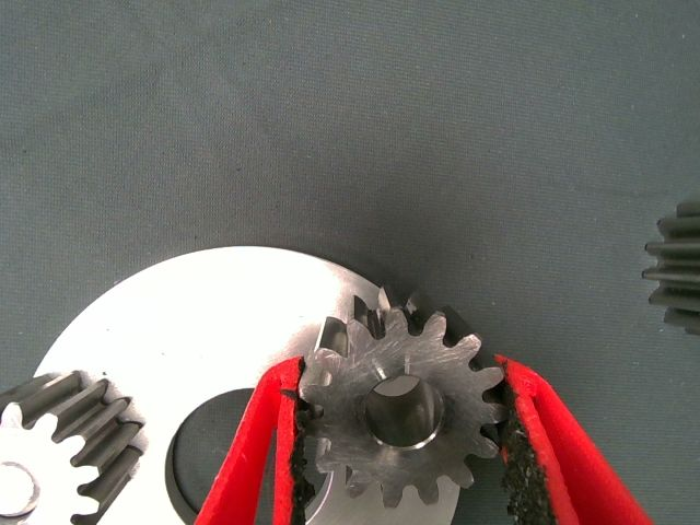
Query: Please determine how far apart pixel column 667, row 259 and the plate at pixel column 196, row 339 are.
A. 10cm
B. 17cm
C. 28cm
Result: B
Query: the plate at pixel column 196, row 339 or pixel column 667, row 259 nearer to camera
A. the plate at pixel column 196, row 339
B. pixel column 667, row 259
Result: A
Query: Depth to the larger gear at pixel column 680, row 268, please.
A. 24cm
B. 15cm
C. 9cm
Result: B
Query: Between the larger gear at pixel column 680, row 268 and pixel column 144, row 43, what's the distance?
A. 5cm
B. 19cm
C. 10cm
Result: B
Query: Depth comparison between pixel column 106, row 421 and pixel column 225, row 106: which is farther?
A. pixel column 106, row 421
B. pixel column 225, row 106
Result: B
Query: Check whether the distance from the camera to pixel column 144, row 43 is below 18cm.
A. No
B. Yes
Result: B
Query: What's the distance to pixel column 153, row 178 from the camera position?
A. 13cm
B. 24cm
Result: A
